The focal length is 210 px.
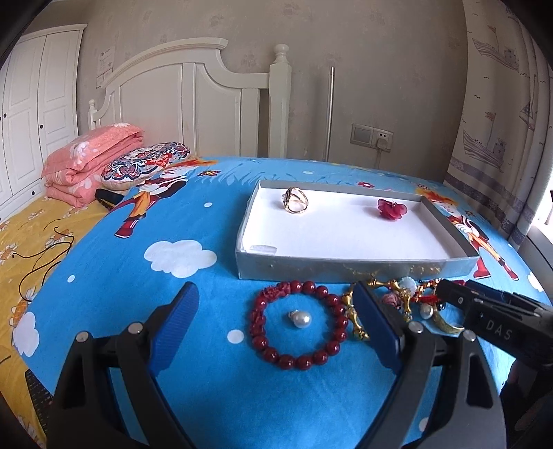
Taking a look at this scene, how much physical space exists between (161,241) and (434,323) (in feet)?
1.00

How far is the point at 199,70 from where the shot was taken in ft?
2.34

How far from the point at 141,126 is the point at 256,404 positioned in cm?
131.2

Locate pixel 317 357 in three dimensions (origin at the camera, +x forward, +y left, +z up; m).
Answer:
(0.121, -0.028, -0.087)

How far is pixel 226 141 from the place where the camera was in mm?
870

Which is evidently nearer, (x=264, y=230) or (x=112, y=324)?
(x=112, y=324)

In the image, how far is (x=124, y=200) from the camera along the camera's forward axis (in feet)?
1.03

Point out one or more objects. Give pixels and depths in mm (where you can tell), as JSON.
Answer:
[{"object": "grey tray", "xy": [346, 268], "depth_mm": 175}, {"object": "folded pink quilt", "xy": [86, 155]}, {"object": "gold ring", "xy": [294, 204]}, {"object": "patterned pillow", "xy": [145, 162], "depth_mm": 575}, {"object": "red bead bracelet", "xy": [303, 362]}, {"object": "black cord", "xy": [41, 252]}]

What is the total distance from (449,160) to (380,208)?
29.55 inches

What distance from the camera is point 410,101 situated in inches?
23.83

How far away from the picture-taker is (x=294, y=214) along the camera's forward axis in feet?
0.93

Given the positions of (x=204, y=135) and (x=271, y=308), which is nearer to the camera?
(x=271, y=308)

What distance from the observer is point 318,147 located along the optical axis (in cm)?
82.2

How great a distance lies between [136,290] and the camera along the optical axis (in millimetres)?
164

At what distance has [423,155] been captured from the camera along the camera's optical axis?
69.5 centimetres

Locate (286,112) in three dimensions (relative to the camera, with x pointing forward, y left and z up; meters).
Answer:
(0.746, -0.041, 0.450)

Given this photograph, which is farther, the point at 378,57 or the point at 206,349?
the point at 378,57

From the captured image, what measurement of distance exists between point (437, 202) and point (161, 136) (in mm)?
1190
